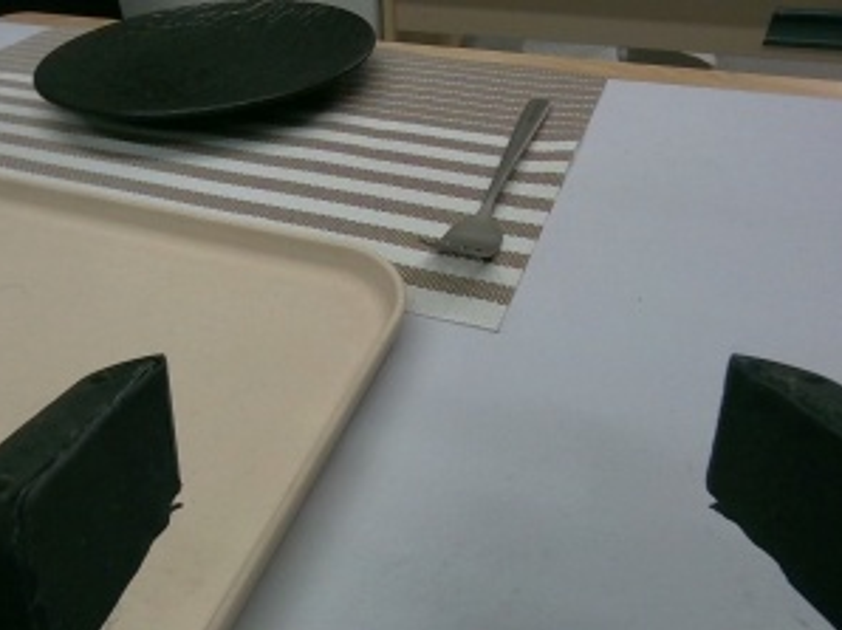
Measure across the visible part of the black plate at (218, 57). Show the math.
Actual size ≈ 20.2 cm
Opposite edges: (38, 87), (372, 31)
Size in pixels = sqrt((372 - 38)^2 + (87 - 31)^2) = 339 px
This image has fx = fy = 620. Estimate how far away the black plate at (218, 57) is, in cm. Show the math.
Distance = focal length * actual size / size in pixels = 620 * 20.2 / 339 = 36.9 cm
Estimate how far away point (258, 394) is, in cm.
19.2
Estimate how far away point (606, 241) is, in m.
0.25
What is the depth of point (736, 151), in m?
0.30
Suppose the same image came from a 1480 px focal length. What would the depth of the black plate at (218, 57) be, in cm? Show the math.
Distance = focal length * actual size / size in pixels = 1480 * 20.2 / 339 = 88.2 cm
